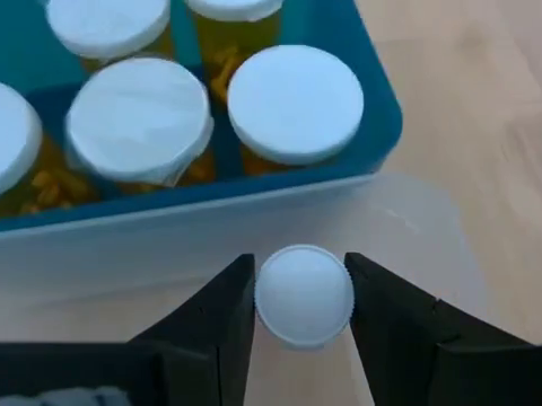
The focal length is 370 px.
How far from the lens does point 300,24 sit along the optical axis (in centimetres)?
17.4

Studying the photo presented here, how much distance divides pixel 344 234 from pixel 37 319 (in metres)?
0.141

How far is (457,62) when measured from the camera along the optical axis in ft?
0.708

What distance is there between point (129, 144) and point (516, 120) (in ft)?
0.655

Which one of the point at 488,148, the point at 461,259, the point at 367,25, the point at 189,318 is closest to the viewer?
the point at 189,318

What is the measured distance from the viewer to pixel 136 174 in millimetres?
108

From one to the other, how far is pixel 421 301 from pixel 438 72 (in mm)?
181

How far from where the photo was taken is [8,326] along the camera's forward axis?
0.501 ft

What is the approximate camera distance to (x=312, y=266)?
0.312 ft

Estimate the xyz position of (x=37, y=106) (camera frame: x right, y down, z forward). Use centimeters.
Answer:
(-13.0, -5.4, 19.9)

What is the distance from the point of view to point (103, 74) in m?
0.120

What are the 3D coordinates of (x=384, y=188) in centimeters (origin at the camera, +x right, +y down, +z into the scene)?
(5.6, -0.7, 18.2)

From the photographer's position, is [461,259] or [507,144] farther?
[507,144]

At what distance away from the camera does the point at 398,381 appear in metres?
0.071

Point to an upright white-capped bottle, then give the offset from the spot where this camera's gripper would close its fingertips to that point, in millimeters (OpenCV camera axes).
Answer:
[303, 294], offset (0, 4, -17)

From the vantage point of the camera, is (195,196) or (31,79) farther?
(31,79)

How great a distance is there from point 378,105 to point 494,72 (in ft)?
0.455

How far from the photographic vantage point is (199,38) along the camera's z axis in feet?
0.515
